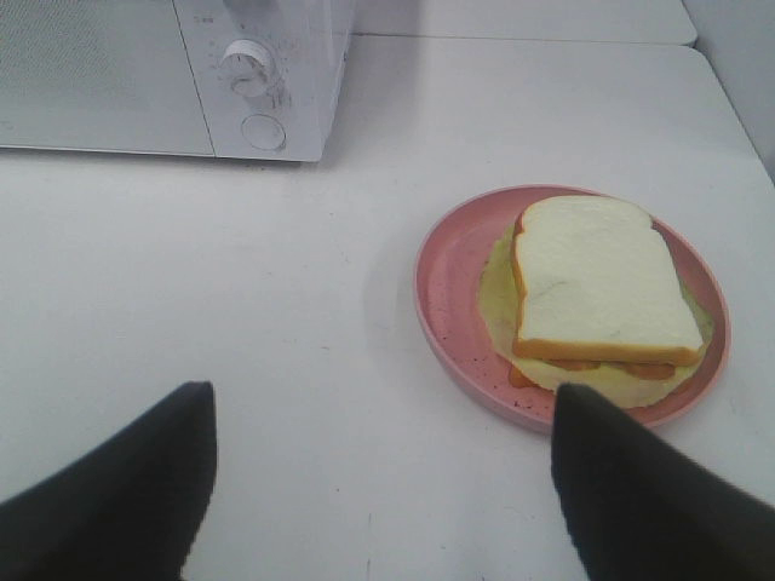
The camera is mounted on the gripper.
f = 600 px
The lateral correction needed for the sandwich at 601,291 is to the right.
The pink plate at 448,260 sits 34.2 cm from the gripper's fingertips.
